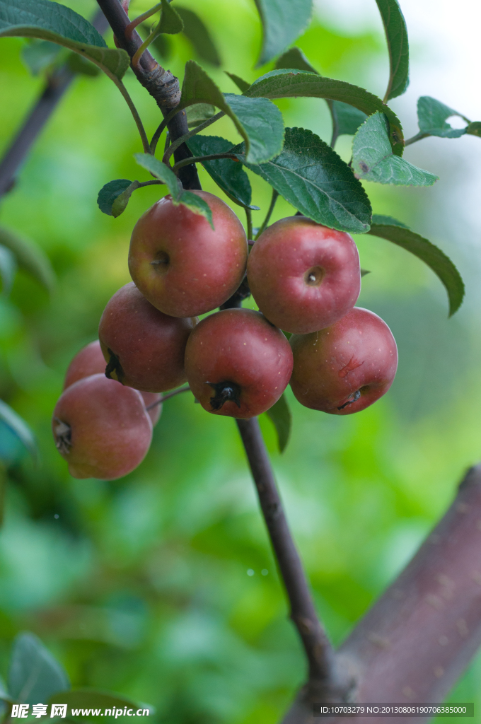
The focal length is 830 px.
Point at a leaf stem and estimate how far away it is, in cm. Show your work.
Position in the image: (185, 134)
Opposite edges: (152, 137), (224, 114)
Apparent span = √((224 − 152)² + (137 − 114)²) = 76 px
True span ≈ 3.2 cm
Distance from the camera = focal length × true span ÷ apparent span = 830 × 3.2 ÷ 76 = 34.9 cm
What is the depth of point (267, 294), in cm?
34.3
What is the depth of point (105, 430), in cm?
41.2
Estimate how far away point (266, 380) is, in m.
0.350
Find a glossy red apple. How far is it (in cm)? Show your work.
Position in the image: (187, 257)
Opposite edges: (134, 281), (243, 230)
Apparent span = √((243 − 134)² + (281 − 230)²) = 120 px
True span ≈ 4.9 cm
Distance from the camera = focal length × true span ÷ apparent span = 830 × 4.9 ÷ 120 = 33.9 cm
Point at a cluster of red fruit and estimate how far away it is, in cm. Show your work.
Position in the image: (227, 336)
Opposite edges: (59, 399), (360, 281)
Apparent span = √((360 − 59)² + (399 − 281)²) = 323 px
True span ≈ 13.8 cm
Distance from the camera = focal length × true span ÷ apparent span = 830 × 13.8 ÷ 323 = 35.5 cm
